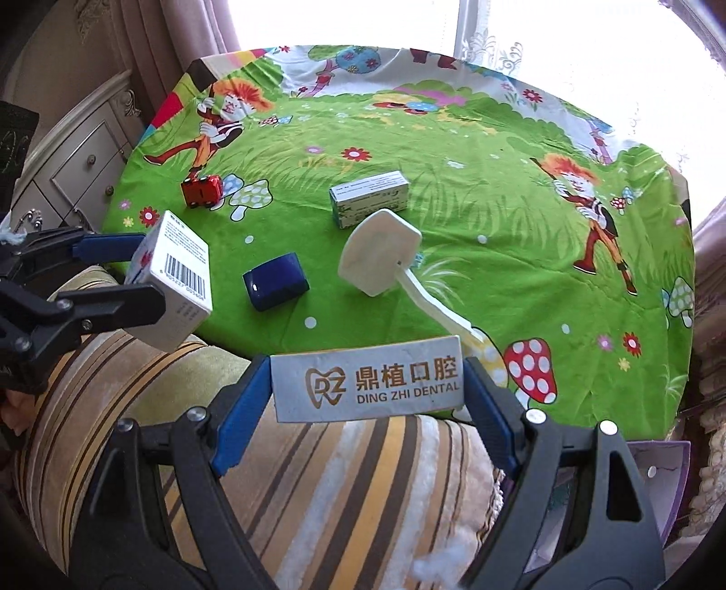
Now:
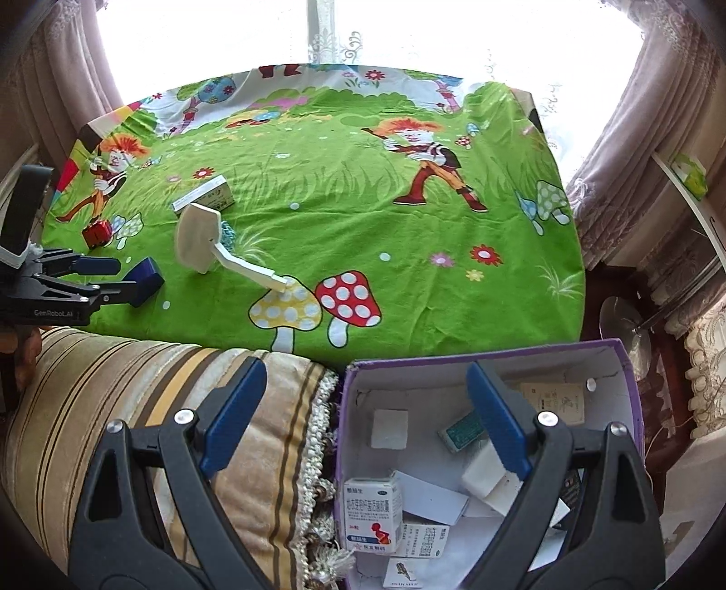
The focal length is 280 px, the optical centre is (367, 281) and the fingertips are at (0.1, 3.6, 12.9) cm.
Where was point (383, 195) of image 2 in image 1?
[563, 253]
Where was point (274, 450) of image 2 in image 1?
[470, 543]
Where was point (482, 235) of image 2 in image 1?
[632, 321]
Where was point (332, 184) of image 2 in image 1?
[517, 223]
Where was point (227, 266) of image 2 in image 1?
[417, 302]
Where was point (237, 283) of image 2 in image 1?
[415, 321]
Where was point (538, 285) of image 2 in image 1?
[659, 383]
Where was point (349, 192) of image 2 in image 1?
[533, 239]
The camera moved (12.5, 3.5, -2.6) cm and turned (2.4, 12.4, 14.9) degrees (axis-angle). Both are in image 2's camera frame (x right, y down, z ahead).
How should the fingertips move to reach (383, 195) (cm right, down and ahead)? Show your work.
In image 1: (563, 253)
Lens distortion: too large to triangulate
Depth by eye ≈ 32.1 cm
Right of the camera ≈ 1.9 cm
Down from the camera ≈ -10.3 cm
Offset = (right, down, depth) - fingertips = (1.9, -10.3, 32.1) - (0.1, 3.6, 12.9) = (1.8, -13.9, 19.2) cm
Would closing now pinch that exact spot? no
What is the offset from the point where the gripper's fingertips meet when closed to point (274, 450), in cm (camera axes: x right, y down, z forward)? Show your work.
In image 1: (470, 543)
Lens distortion: too large to triangulate
Depth by eye ≈ 13.3 cm
Right of the camera ≈ -5.3 cm
Down from the camera ≈ 9.7 cm
Offset = (right, down, depth) - fingertips = (-5.3, 9.7, 13.3) - (0.1, 3.6, 12.9) = (-5.4, 6.1, 0.4) cm
Would closing now pinch that exact spot? no
